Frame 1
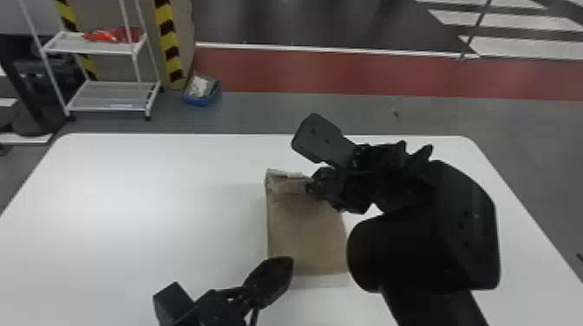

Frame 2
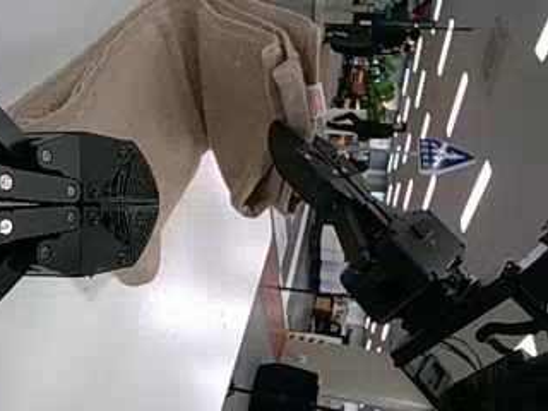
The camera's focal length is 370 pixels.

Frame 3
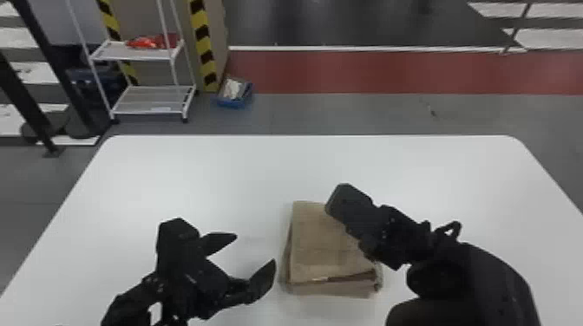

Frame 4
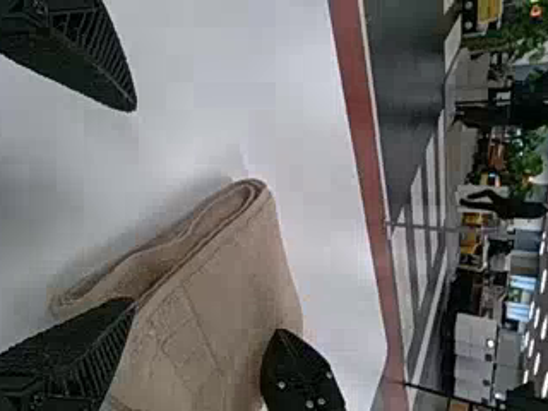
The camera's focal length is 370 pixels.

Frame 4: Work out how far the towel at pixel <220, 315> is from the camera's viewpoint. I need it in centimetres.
approximately 28.5 centimetres
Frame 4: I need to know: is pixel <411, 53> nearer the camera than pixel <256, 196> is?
no
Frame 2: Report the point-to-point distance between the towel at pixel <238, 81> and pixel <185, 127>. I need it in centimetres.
approximately 7.9 centimetres
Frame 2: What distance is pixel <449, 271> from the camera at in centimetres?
approximately 23.2 centimetres
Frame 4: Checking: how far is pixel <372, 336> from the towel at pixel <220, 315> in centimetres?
approximately 55.6 centimetres
